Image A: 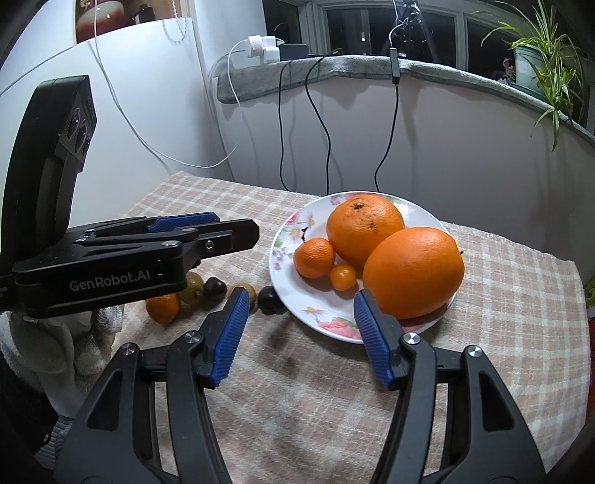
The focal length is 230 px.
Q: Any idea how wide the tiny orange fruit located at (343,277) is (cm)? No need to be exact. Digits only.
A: 2
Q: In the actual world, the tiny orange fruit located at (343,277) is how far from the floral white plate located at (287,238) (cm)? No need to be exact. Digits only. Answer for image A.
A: 7
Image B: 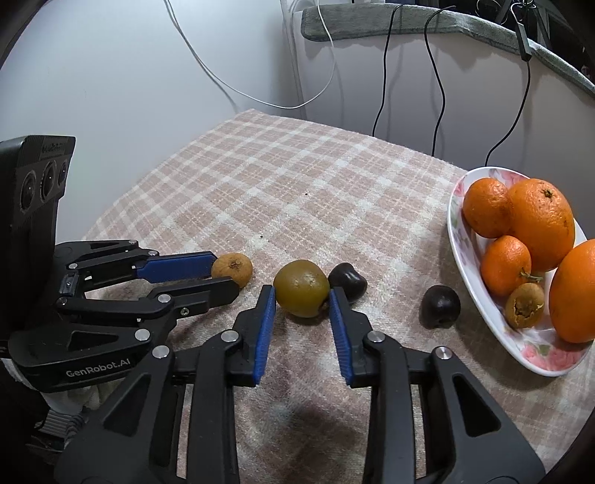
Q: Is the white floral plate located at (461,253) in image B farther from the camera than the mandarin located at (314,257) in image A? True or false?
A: False.
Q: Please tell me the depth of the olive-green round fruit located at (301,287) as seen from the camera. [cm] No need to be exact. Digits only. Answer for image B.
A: 12
